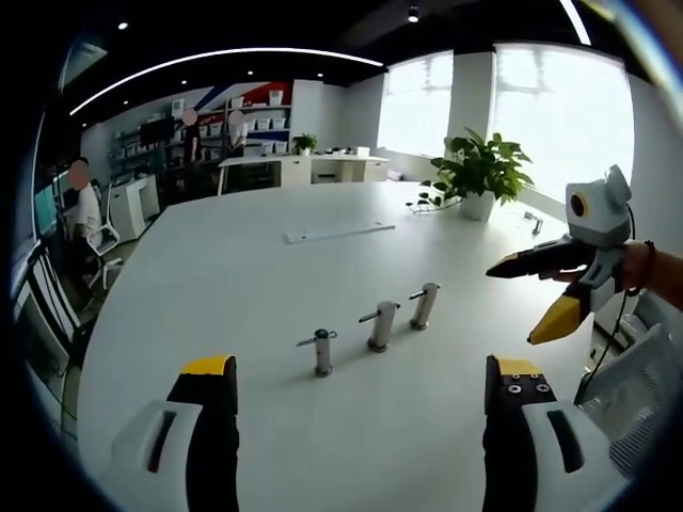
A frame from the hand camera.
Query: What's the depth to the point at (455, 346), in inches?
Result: 10.4 inches
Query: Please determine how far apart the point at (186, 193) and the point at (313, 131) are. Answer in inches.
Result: 126.6 inches
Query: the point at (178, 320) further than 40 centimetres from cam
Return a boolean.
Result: false
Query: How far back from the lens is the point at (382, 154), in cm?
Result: 409.0 centimetres
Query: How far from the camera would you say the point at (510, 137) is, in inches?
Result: 72.3 inches
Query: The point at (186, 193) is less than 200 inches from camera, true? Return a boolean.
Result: true
